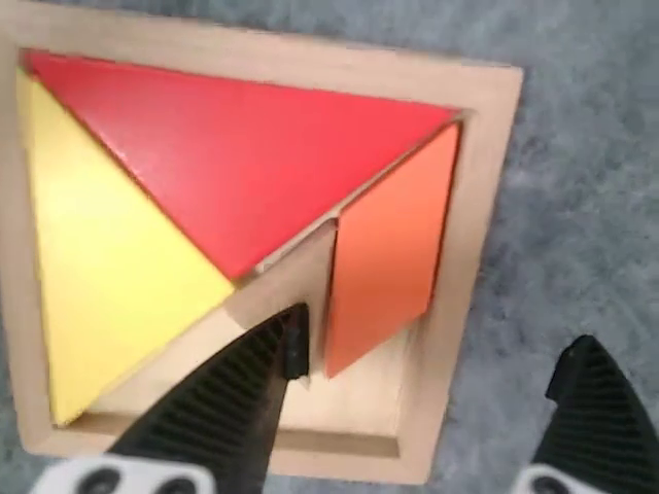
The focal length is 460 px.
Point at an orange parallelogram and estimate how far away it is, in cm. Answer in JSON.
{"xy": [386, 252], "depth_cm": 12.0}
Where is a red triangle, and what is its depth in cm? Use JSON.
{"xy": [248, 166], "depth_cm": 11.3}
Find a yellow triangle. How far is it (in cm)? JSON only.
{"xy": [104, 258], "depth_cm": 11.8}
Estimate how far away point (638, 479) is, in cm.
7.7
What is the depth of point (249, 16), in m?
0.111
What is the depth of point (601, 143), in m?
0.121
